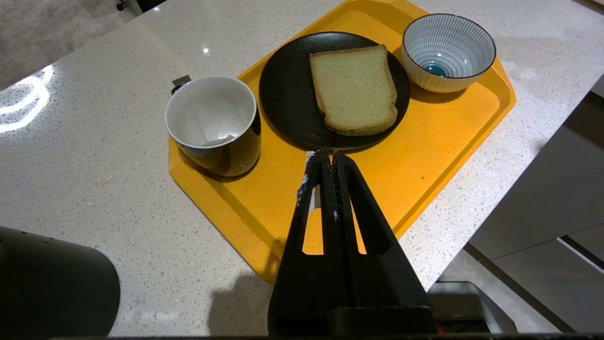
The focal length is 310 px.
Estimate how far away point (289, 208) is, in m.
0.36
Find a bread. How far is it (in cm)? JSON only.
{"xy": [355, 91], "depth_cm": 40.2}
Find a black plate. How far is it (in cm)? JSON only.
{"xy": [290, 107], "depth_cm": 41.1}
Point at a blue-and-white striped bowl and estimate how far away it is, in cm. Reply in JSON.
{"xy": [447, 44], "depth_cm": 42.7}
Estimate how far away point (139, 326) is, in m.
0.31
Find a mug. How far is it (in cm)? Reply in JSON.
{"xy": [213, 116], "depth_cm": 35.5}
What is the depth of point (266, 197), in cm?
36.2
